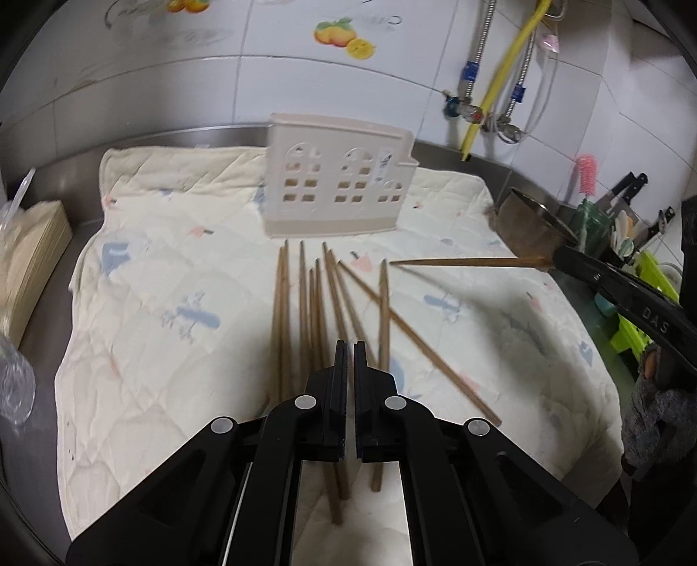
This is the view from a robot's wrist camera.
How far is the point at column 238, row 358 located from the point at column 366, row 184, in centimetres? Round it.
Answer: 24
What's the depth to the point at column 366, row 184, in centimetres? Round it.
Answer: 31
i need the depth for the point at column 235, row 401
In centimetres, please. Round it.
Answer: 17
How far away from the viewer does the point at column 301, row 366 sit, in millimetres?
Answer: 202
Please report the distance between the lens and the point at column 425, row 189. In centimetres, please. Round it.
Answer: 48
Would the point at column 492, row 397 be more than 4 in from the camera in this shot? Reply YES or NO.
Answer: YES
